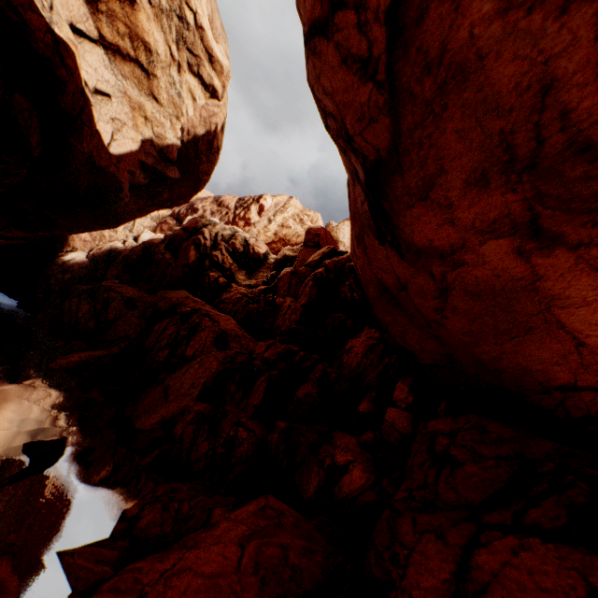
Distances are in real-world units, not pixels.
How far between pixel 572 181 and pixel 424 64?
276cm

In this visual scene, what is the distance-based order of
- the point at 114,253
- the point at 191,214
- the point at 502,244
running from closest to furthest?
1. the point at 502,244
2. the point at 114,253
3. the point at 191,214

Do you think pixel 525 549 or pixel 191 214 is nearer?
pixel 525 549

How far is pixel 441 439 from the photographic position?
8.09 meters

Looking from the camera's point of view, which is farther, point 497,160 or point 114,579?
point 114,579

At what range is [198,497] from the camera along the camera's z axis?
10.1 meters

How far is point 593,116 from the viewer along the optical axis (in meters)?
3.71

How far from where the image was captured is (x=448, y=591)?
4.82 meters

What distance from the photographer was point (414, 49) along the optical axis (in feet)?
14.1

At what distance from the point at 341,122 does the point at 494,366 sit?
7040 mm

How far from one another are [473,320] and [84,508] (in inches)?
540

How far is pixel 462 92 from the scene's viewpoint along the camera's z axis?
4.33m

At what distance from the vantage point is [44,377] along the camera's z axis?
60.2ft

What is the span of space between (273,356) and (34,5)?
15240 millimetres

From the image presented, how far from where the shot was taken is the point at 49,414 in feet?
48.5

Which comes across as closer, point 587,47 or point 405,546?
point 587,47

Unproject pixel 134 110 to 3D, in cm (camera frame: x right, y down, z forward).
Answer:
(-902, -1030, 1636)

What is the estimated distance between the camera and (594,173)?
411 cm

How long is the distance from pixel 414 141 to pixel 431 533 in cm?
724

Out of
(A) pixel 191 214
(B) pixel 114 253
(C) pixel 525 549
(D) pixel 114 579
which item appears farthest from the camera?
(A) pixel 191 214

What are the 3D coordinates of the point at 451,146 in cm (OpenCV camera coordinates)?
(250, -250, 490)

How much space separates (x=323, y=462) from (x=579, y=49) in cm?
1234

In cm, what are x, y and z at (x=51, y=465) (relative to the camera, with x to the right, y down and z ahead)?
(-952, 643, 1152)
